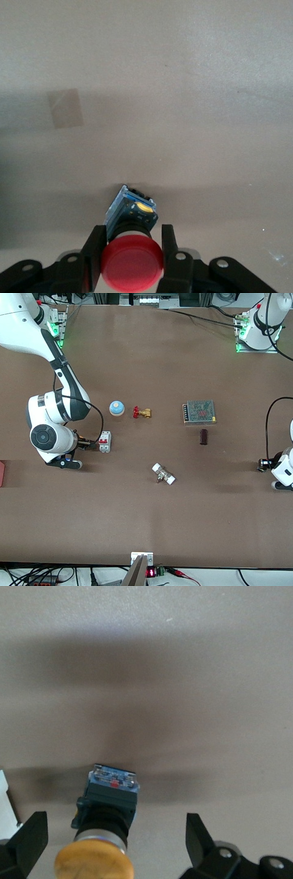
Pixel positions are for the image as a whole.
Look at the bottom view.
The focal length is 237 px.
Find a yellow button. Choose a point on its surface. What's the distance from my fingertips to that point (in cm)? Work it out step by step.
Where the fingertips would meet: at (118, 819), depth ~ 16.4 cm
Yellow button: at (93, 863), depth ~ 10.7 cm
Forward = object depth - fingertip depth = 10.7 - 16.4 = -5.7 cm
Right of the fingertips ~ -0.8 cm
Down from the fingertips ~ 0.0 cm
Distance = sqrt(forward**2 + right**2 + down**2) = sqrt((-5.7)**2 + (-0.8)**2 + 0.0**2) = 5.8 cm
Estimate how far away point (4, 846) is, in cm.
11.1
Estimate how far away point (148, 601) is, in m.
0.136
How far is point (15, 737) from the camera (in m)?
0.164
